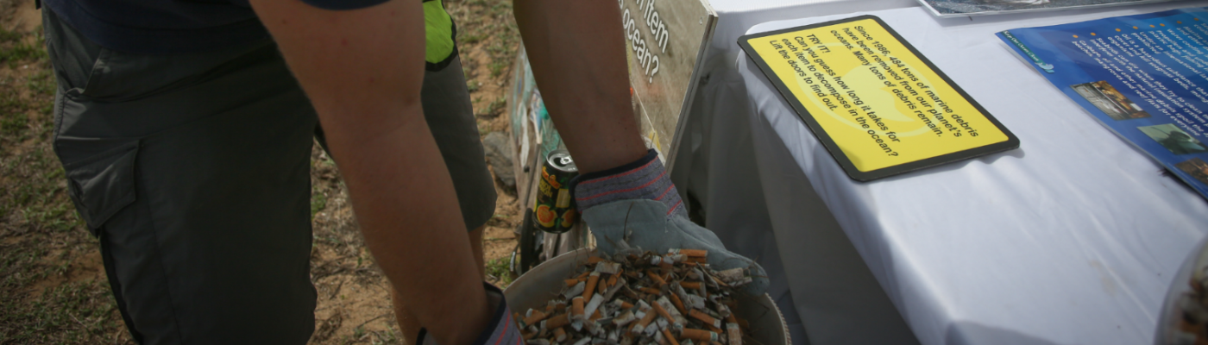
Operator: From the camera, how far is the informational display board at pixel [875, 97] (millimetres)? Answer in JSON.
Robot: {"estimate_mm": 801}
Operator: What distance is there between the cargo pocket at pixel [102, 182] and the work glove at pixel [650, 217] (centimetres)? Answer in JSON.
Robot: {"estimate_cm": 59.6}
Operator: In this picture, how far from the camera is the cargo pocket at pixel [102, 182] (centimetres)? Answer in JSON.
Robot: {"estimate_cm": 75.6}
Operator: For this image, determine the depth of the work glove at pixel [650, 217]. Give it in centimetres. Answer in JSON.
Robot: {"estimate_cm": 82.7}
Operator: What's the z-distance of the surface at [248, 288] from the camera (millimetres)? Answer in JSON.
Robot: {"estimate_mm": 821}
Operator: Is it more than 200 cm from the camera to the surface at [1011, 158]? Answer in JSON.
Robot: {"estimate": false}
